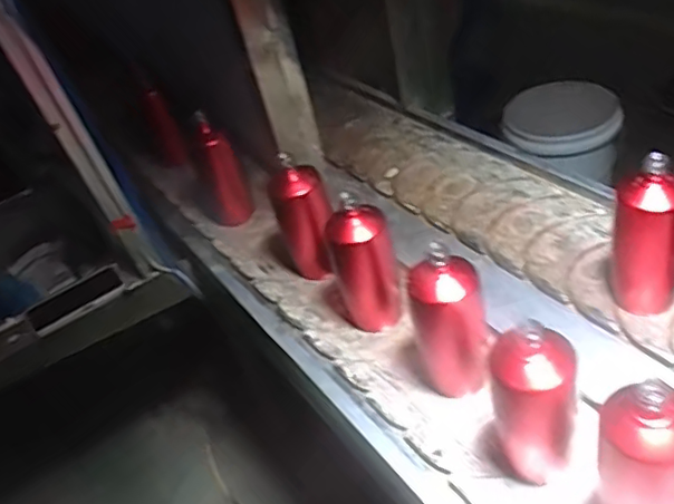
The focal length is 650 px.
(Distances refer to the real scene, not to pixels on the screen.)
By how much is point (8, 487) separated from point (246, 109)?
1.188 m

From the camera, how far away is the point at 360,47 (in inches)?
56.33

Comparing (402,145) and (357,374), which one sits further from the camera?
(402,145)

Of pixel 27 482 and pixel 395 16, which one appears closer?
pixel 395 16

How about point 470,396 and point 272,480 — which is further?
point 272,480

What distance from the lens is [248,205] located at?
1.172 meters

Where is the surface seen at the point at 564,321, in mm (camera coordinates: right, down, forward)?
(293, 90, 840)

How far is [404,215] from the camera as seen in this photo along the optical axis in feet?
3.575

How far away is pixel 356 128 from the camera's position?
1.349 m

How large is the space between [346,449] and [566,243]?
30.73 inches

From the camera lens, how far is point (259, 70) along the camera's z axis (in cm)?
110.6

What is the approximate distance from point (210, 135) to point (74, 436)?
109.5cm

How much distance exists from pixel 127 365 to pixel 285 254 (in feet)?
2.849

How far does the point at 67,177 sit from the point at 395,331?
940 millimetres

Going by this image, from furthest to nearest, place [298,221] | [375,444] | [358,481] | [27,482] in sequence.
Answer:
[27,482] > [358,481] > [298,221] > [375,444]

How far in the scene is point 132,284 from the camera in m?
1.144

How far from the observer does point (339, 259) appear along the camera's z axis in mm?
839

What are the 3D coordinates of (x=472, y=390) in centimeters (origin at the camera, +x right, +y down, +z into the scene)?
(16.5, 16.9, 79.1)

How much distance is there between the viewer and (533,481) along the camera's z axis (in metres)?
0.697

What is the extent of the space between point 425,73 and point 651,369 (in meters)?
0.836

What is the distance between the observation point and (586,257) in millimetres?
921

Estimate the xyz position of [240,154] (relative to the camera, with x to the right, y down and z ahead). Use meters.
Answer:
(-0.177, -0.179, 1.193)

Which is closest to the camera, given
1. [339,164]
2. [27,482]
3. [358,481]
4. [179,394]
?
[339,164]
